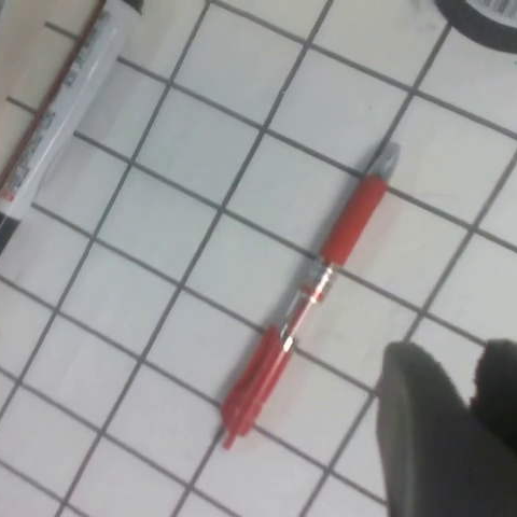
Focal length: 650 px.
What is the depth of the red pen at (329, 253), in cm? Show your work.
True span ≈ 14.5 cm
Edges: (226, 434), (393, 143)
Span in pixels = sqrt((393 - 226)^2 + (434 - 143)^2) = 336 px
Distance from the camera = focal length * true span / span in pixels = 650 * 14.5 / 336 = 28.1 cm
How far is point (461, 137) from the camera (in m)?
0.27
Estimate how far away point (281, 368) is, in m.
0.28
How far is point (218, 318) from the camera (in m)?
0.29
